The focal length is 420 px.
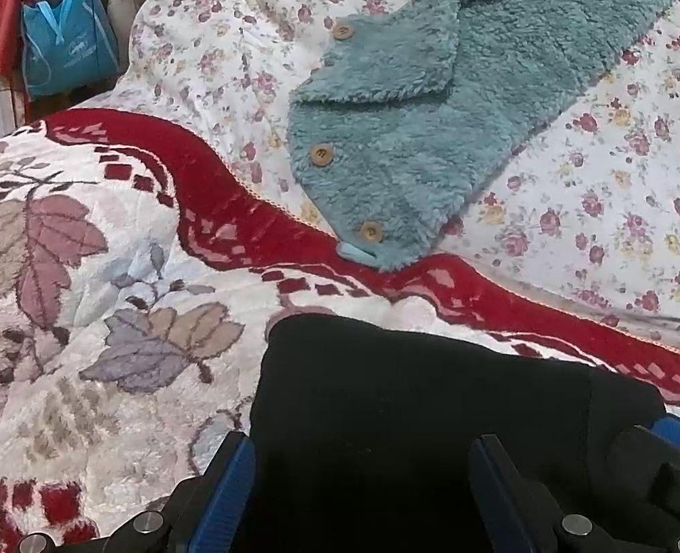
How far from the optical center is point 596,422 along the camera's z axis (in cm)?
17.3

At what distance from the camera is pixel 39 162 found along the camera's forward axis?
0.380 meters

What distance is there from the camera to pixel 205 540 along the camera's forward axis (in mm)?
69

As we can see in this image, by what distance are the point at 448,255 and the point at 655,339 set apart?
0.960 ft

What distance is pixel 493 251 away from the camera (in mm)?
464

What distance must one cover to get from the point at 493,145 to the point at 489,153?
0.012 metres

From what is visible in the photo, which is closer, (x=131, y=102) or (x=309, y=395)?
(x=309, y=395)

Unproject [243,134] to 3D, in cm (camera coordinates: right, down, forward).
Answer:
(-13.3, -19.8, 54.7)

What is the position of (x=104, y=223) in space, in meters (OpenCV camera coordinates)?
(-0.228, -0.059, 0.360)

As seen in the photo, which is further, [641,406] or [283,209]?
[283,209]

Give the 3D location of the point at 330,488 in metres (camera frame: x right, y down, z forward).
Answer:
(-0.004, 0.077, 0.139)

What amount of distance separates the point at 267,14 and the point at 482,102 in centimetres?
36.3

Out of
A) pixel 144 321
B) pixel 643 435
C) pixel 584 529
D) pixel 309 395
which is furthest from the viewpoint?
pixel 144 321

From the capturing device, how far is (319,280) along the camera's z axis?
403 mm

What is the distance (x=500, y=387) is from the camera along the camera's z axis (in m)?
0.189

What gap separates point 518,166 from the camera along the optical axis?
1.491ft

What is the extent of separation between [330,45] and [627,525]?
0.575 m

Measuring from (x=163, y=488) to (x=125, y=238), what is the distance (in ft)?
0.859

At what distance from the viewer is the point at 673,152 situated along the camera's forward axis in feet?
1.325

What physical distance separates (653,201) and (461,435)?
1.486ft

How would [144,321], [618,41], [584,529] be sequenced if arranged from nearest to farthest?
[584,529] → [144,321] → [618,41]

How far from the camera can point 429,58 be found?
1.445ft

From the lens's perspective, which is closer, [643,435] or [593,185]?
[643,435]
